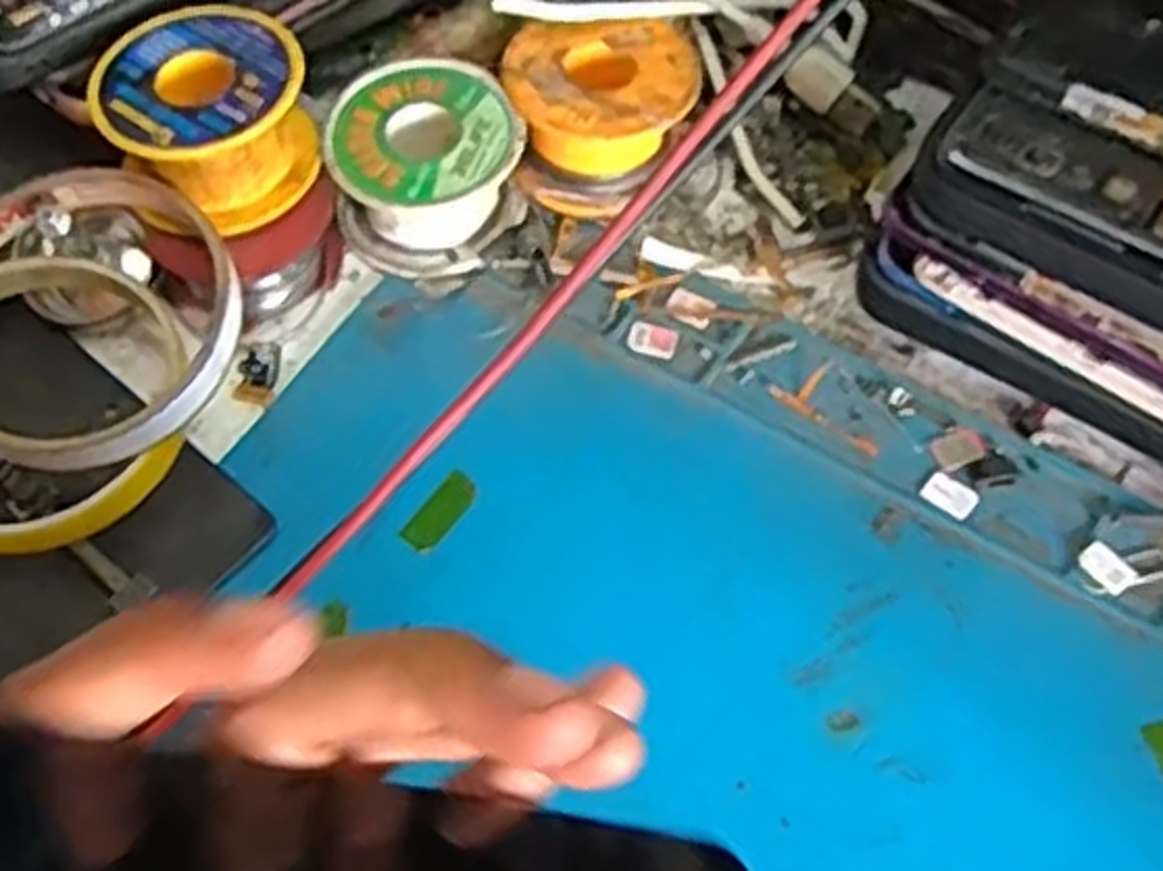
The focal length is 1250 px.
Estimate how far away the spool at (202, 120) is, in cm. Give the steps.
Opposite edges: (91, 120), (312, 120)
Physical span ~ 5.8 cm
Apparent span = 312 - 91 = 221 px
Depth = focal length * physical span / apparent span = 1250 * 5.8 / 221 = 32.8 cm
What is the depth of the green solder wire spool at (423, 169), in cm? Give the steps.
Opposite edges: (421, 58), (421, 279)
Physical span ~ 6.2 cm
Apparent span = 279 - 58 = 221 px
Depth = focal length * physical span / apparent span = 1250 * 6.2 / 221 = 35.1 cm
